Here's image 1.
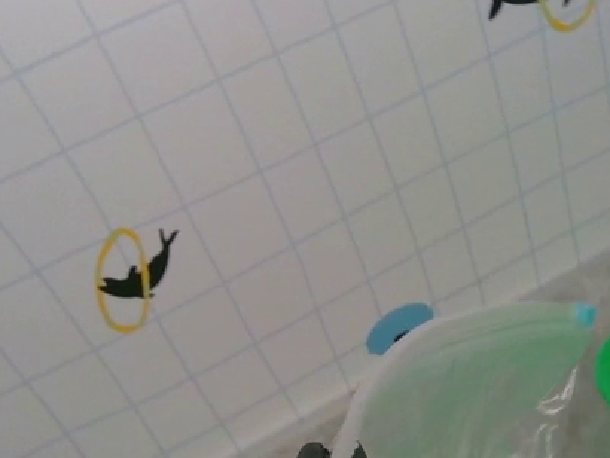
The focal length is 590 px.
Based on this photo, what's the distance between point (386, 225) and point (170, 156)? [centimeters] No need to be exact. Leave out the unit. 24
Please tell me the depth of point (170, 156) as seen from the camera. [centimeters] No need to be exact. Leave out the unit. 55
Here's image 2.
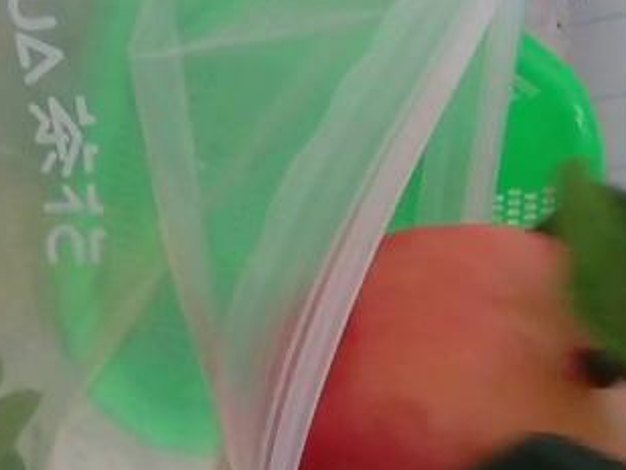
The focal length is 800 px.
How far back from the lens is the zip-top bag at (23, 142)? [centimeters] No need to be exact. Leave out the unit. 35
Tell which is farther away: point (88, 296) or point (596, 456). point (88, 296)
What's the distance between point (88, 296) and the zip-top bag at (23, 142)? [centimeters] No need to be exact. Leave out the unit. 7
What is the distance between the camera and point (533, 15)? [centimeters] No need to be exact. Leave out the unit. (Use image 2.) 70
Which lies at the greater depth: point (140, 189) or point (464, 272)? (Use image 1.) point (464, 272)
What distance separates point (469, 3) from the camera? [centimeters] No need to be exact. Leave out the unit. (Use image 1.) 59
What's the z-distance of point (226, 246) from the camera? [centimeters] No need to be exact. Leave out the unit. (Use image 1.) 59
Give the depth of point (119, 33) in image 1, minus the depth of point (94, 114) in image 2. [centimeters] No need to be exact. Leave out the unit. 15
